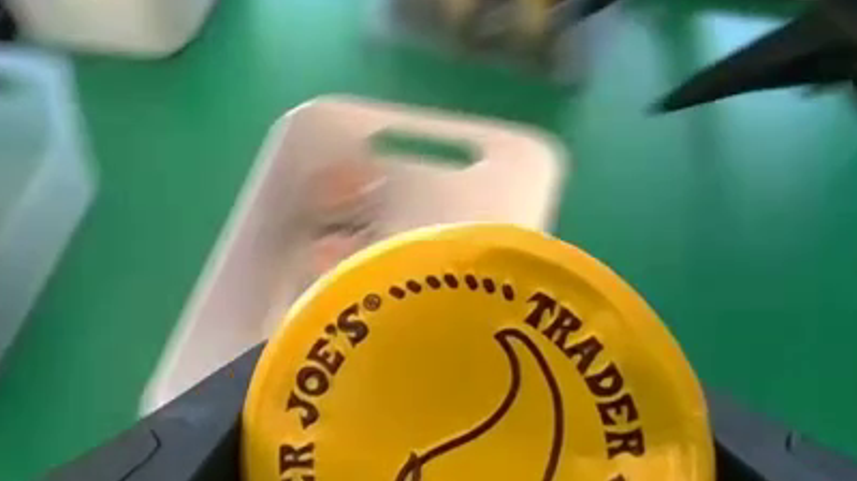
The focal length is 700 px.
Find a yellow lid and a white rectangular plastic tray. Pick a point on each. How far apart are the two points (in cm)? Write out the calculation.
Yellow lid: pixel (480, 452), depth: about 7.2 cm
White rectangular plastic tray: pixel (503, 187), depth: about 36.1 cm
Gap across the image: about 7.8 cm
Depth gap = 36.1 - 7.2 = 28.9 cm
Straight-line distance = sqrt(gap across the image^2 + depth gap^2) = sqrt(7.8^2 + 28.9^2) = 29.9 cm
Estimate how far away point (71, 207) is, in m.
0.398
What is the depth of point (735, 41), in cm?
50.2
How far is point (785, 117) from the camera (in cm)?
45.4
